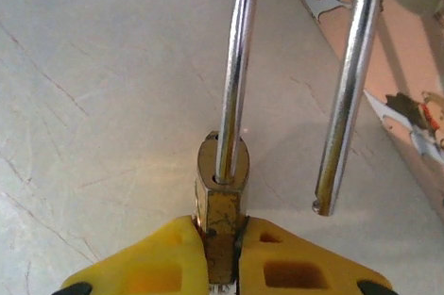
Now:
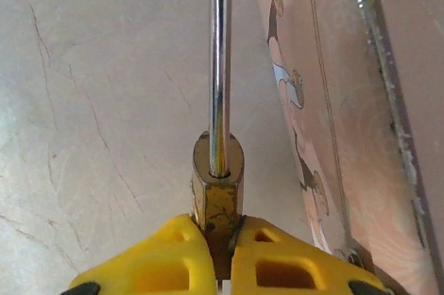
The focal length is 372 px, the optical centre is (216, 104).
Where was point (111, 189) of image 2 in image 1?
[38, 97]
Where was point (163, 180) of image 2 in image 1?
[105, 68]
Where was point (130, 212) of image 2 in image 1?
[73, 120]
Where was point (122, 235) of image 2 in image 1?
[70, 151]
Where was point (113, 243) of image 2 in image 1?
[62, 164]
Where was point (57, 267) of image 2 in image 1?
out of view
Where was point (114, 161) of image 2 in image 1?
[33, 59]
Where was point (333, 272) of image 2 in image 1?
on the gripper
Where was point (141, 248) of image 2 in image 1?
on the gripper
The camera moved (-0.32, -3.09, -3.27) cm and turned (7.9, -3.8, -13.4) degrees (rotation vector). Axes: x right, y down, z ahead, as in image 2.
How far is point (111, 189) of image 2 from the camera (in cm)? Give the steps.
In image 1: (38, 97)
Lens distortion: small
Corrected for the turn = (38, 97) rotated by (-7.9, 3.8, 13.4) degrees = (68, 110)
Disparity in y = 110 − 189 = -79 px
Pixels from centre = 110 − 104 = 6 px
Depth = (focal length × move down − pixels from centre × move ahead) ÷ disparity = (372 × (-3.09) − 6 × (-3.27)) ÷ (-79) = (-1149.48 − (-19.62)) ÷ (-79) = -1129.86 ÷ (-79) = 14.3 cm
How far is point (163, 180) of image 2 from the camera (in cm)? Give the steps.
In image 1: (105, 68)
Lens distortion: small
Corrected for the turn = (105, 68) rotated by (-7.9, 3.8, 13.4) degrees = (137, 98)
Disparity in y = 98 − 180 = -82 px
Pixels from centre = 98 − 104 = -6 px
Depth = (focal length × move down − pixels from centre × move ahead) ÷ disparity = (372 × (-3.09) − (-6) × (-3.27)) ÷ (-82) = (-1149.48 − 19.62) ÷ (-82) = -1169.1 ÷ (-82) = 14.3 cm
